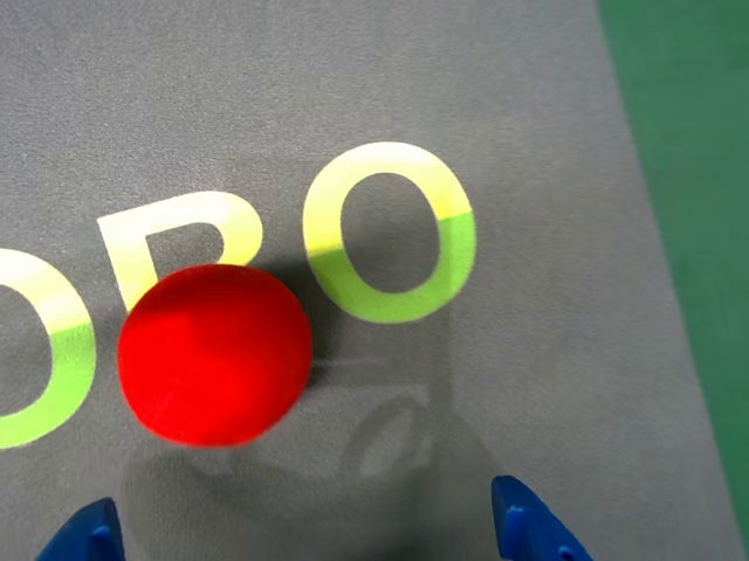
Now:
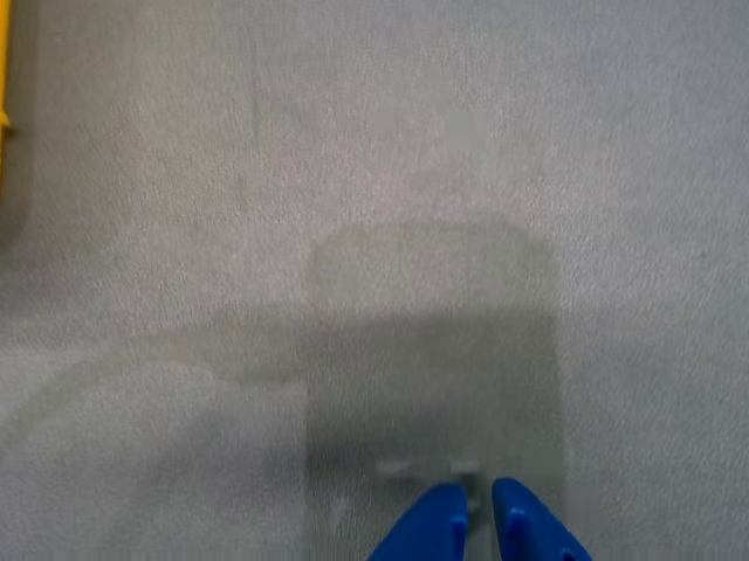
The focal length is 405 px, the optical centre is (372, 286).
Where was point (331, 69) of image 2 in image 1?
out of view
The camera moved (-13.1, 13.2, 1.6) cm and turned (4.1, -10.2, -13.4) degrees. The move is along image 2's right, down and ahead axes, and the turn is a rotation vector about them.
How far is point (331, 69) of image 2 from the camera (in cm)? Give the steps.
In image 1: out of view, so can't triangulate
Depth by eye ~ 10.5 cm
